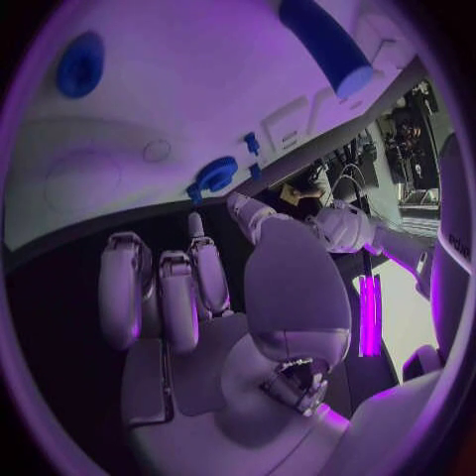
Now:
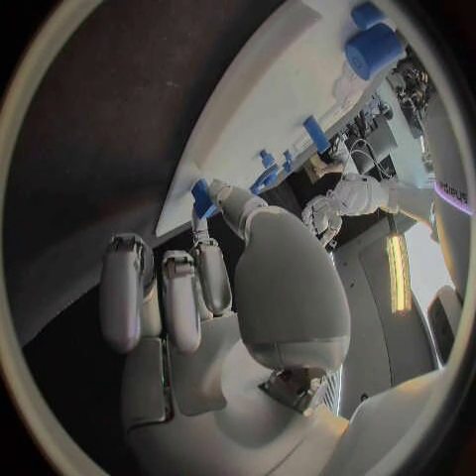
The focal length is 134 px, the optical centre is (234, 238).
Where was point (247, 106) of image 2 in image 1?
out of view
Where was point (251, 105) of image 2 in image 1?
out of view
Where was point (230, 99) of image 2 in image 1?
out of view
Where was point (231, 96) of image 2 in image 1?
out of view
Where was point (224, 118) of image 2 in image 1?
out of view
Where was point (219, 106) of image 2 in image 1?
out of view
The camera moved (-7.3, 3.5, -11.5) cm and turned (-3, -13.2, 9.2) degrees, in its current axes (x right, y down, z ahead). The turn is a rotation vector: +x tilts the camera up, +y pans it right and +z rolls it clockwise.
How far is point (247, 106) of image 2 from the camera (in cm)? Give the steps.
Match in image 1: out of view, so can't triangulate
Depth ≈ 6.3 cm
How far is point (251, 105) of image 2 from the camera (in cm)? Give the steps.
Match in image 1: out of view, so can't triangulate
Depth ≈ 6.4 cm
